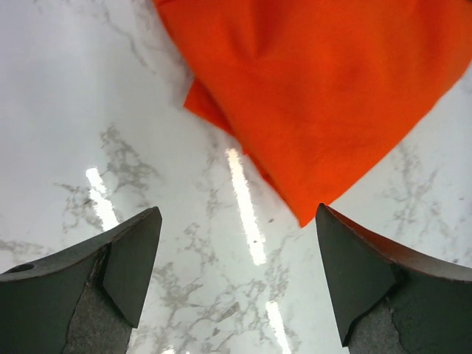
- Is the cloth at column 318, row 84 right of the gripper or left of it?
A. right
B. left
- A.
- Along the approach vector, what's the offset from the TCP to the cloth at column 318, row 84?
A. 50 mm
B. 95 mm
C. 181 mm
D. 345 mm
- B.
